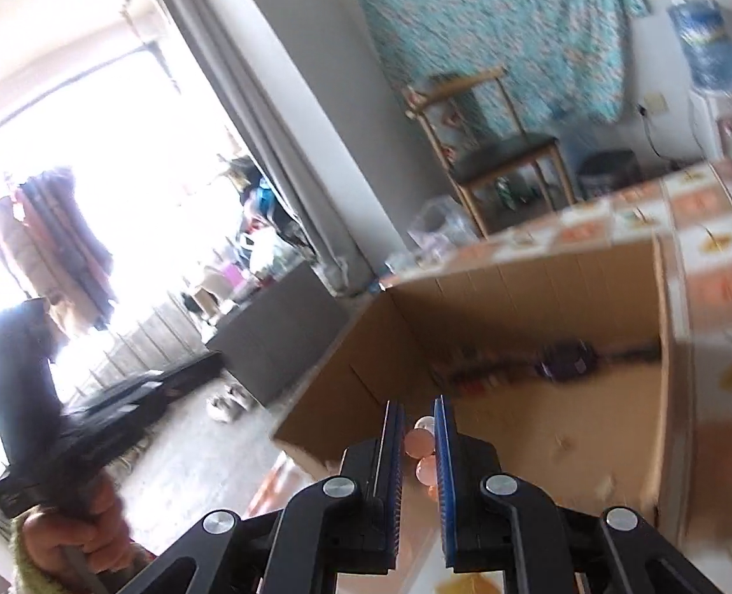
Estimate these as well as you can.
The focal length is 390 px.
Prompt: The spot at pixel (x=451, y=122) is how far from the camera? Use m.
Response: 1.688 m

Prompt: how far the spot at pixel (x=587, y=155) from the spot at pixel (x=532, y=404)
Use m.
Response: 1.567 m

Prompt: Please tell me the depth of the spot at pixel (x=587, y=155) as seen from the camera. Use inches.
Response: 56.9 in

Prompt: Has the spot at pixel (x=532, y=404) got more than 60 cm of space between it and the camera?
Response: No

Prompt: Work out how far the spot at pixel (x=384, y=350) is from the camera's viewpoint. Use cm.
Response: 43.0 cm

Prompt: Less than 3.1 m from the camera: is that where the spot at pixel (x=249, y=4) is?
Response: Yes

